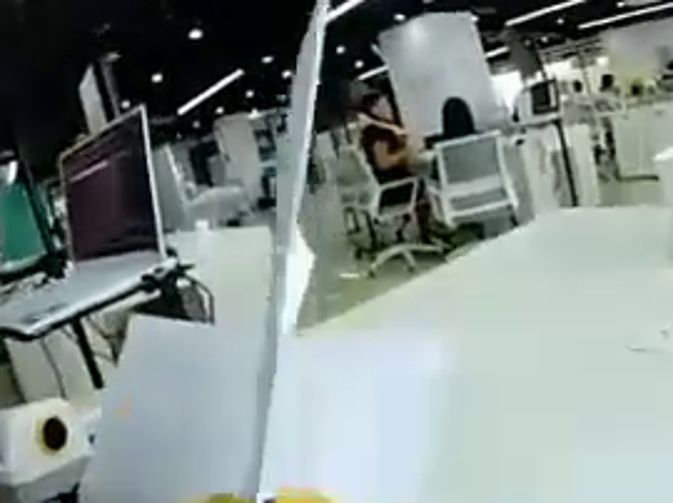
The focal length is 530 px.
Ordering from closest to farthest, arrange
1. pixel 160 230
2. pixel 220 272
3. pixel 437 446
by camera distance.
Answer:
pixel 437 446
pixel 160 230
pixel 220 272

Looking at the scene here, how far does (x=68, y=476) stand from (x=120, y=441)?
44mm

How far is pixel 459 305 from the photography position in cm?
72.8

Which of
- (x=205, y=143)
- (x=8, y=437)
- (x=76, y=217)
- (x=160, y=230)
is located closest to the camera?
(x=8, y=437)

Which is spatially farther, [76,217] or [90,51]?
[76,217]

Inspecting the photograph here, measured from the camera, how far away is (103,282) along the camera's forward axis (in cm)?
71.5

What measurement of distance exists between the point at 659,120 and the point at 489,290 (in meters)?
5.008

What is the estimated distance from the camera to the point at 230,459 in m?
0.280

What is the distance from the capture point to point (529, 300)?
2.199ft

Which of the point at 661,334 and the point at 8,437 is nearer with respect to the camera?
the point at 8,437

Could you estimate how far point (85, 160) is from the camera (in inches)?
34.58

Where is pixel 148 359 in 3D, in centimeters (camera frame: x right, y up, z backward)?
(-12.2, -7.1, -32.3)

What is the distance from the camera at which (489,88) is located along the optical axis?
18.161ft

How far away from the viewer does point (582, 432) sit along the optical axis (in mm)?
362

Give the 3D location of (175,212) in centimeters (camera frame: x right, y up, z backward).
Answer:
(-120.5, 29.6, -382.3)

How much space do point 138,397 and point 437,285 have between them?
60.1 cm

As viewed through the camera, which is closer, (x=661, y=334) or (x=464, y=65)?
(x=661, y=334)

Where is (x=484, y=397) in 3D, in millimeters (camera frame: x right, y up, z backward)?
(140, -133, -460)

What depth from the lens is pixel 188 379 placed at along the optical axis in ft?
1.016

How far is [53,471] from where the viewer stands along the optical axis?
0.908ft

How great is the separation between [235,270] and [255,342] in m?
1.947

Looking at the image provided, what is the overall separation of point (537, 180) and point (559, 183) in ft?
1.075

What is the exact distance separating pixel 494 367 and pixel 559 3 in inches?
240.57
